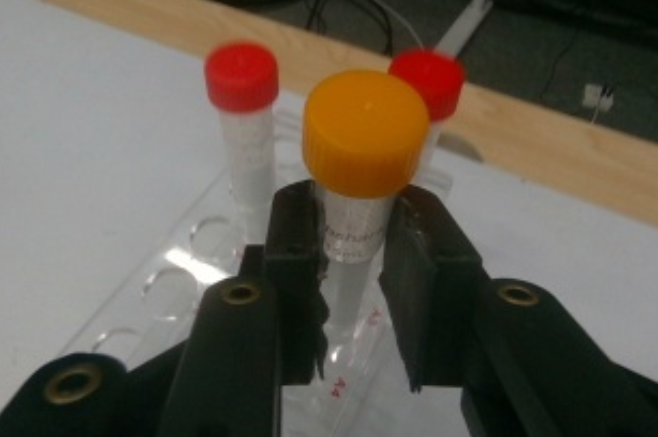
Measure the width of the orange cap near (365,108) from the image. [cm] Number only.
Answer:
1.6
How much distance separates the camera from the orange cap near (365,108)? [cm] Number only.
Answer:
6.4
